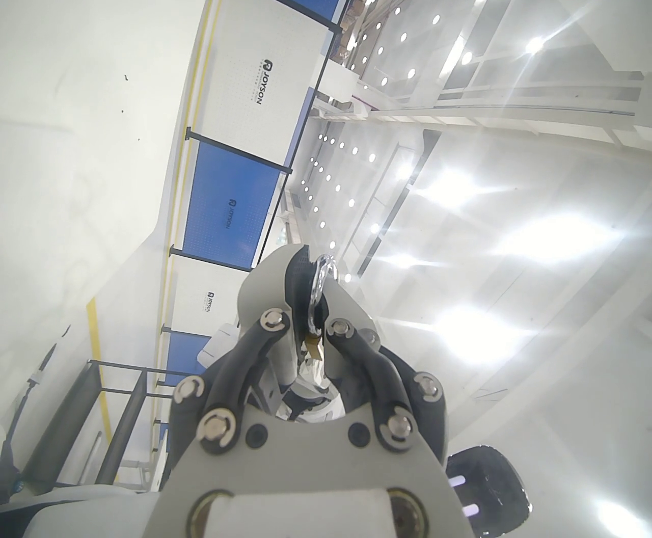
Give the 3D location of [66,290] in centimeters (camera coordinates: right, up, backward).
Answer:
(-31.3, -2.7, -28.6)

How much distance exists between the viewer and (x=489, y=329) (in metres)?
2.76

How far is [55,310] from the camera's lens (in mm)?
272

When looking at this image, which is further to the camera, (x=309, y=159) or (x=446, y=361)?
(x=309, y=159)

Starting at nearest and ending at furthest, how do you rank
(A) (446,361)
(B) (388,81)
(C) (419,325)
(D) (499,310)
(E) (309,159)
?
(D) (499,310), (A) (446,361), (C) (419,325), (B) (388,81), (E) (309,159)

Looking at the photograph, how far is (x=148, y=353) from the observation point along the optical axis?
10.746ft

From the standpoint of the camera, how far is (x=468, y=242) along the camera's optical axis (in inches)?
128.51

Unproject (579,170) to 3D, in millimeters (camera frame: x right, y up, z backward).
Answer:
(2746, 1028, -2306)

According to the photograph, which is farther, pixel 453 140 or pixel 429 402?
pixel 453 140

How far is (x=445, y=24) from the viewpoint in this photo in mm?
4226

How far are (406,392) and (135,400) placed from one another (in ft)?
7.15

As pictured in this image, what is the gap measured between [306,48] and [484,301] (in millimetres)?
3376

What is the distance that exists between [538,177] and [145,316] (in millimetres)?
4893

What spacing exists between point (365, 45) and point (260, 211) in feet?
19.18

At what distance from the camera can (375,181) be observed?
5.61m

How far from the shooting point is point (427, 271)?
3755 millimetres

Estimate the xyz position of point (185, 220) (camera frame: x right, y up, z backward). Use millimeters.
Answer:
(-1642, 610, -3006)

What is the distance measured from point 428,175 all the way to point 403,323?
2.62 metres

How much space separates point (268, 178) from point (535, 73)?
3592 mm

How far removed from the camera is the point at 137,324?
2.62 meters

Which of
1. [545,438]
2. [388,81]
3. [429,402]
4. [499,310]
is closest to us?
[429,402]

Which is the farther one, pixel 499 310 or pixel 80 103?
pixel 499 310

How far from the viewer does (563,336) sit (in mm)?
2142
